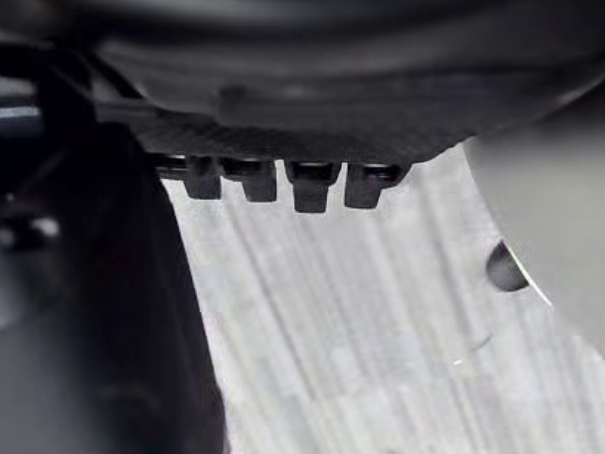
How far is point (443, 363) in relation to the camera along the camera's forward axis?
2.254 feet

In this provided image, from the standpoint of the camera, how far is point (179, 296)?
74mm

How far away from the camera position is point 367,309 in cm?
67.2

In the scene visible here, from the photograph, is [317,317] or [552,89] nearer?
[552,89]

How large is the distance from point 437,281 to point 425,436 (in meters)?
0.31

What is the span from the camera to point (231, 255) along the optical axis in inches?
26.80

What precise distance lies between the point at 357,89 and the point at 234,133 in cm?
2.8

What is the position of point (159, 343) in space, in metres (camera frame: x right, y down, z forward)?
(-0.021, 0.017, 0.067)

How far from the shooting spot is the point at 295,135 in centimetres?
7.6

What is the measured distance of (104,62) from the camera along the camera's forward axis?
0.05 meters

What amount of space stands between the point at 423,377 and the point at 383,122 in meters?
0.71

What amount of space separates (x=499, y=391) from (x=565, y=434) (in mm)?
134

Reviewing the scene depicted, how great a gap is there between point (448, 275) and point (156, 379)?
60.3 centimetres

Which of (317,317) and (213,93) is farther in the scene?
(317,317)

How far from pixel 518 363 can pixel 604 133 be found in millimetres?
658

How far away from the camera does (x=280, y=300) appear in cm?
69.8

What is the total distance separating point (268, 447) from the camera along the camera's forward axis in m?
0.84

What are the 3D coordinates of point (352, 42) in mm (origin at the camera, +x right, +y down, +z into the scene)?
(6, -21, 52)

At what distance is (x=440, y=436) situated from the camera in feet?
2.46

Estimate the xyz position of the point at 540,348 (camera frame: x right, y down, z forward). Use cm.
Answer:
(34.9, 17.8, 63.9)

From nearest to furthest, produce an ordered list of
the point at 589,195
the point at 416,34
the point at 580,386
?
the point at 416,34 < the point at 589,195 < the point at 580,386

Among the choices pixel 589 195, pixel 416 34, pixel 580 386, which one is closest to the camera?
pixel 416 34

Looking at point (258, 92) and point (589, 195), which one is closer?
point (258, 92)
